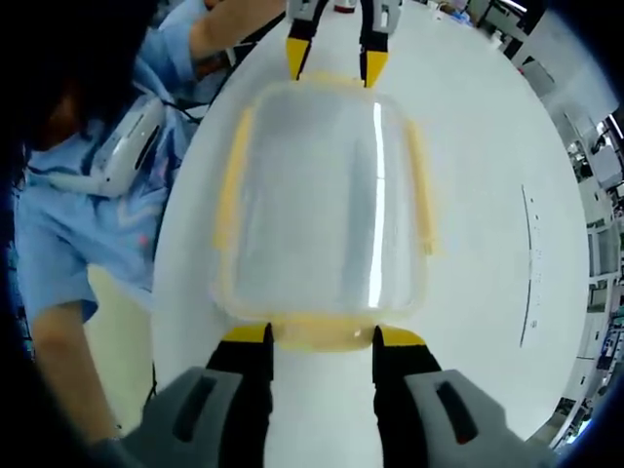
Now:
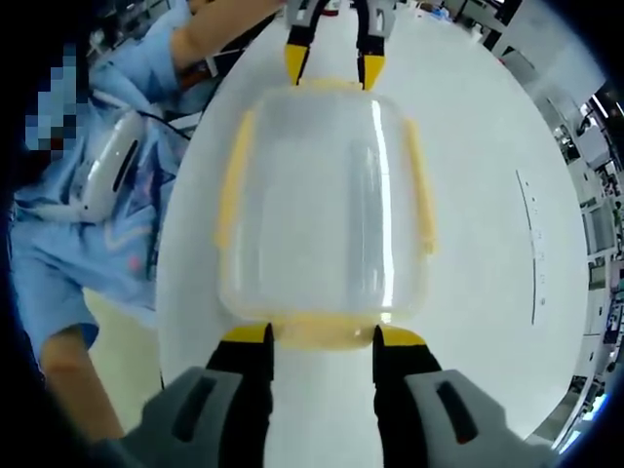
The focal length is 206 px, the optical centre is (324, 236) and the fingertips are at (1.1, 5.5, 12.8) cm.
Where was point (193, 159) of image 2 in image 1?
[198, 151]
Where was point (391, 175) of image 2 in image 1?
[390, 177]
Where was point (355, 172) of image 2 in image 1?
[355, 172]
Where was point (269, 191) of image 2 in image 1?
[266, 187]
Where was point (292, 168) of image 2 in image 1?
[289, 165]
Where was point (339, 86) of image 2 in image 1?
[341, 83]
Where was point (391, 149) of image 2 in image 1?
[391, 150]
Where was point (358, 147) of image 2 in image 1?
[358, 147]
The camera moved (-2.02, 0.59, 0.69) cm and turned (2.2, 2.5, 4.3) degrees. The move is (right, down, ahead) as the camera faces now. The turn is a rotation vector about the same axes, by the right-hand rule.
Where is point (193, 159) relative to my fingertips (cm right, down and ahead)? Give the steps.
Same point in image 1: (198, 151)
Lens distortion: too large to triangulate
Depth: about 21.4 cm
Right of the camera: about -17.0 cm
Down from the camera: about -10.0 cm
Offset = (right, down, depth) - fingertips = (-17.0, -10.0, 21.4) - (1.1, 5.5, 12.8) = (-18.1, -15.5, 8.6) cm
Between the fingers? no
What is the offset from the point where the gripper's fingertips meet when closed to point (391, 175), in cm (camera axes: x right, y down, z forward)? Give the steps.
Same point in image 1: (390, 177)
Lens distortion: too large to triangulate
Depth: about 22.3 cm
Right of the camera: about 7.8 cm
Down from the camera: about -7.0 cm
Offset = (right, down, depth) - fingertips = (7.8, -7.0, 22.3) - (1.1, 5.5, 12.8) = (6.7, -12.5, 9.5) cm
Between the fingers? no
